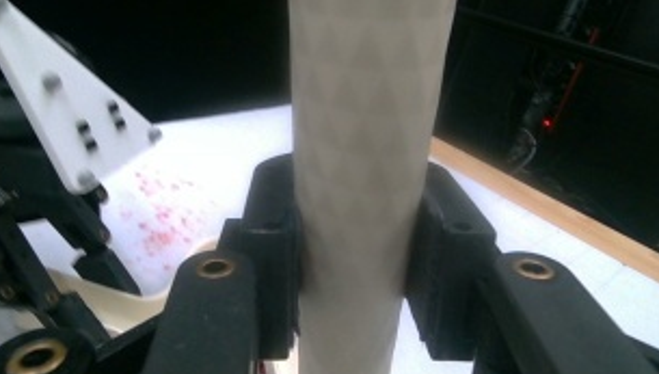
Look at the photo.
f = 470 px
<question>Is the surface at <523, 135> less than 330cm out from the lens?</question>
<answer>Yes</answer>
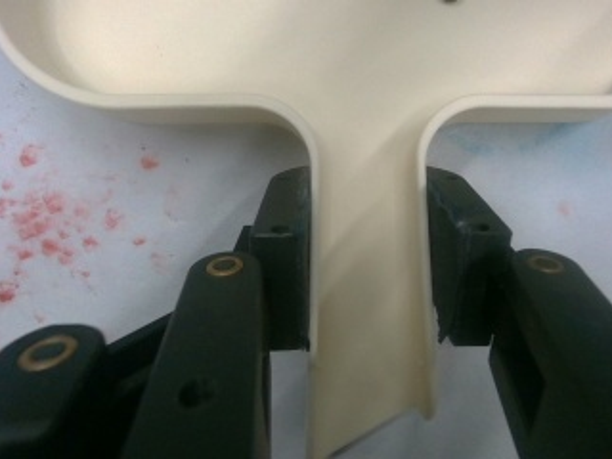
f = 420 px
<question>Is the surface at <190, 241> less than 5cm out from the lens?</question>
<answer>No</answer>
